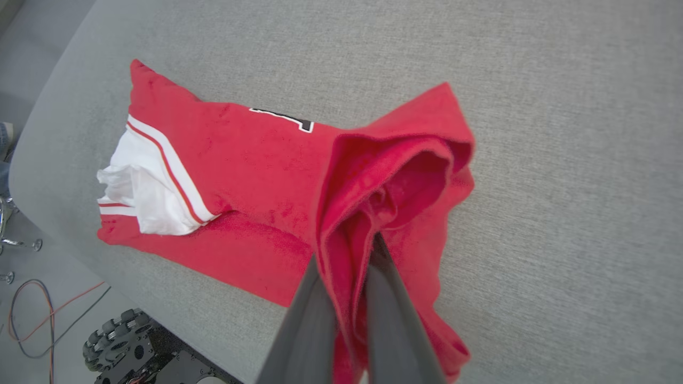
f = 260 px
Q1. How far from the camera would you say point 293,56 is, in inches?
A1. 8.8 in.

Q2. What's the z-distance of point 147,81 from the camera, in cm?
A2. 25.0 cm.

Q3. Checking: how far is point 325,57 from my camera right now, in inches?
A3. 8.3 in.

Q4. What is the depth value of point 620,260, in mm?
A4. 131 mm.

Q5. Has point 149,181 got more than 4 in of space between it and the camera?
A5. Yes.

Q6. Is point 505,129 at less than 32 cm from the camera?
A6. Yes.

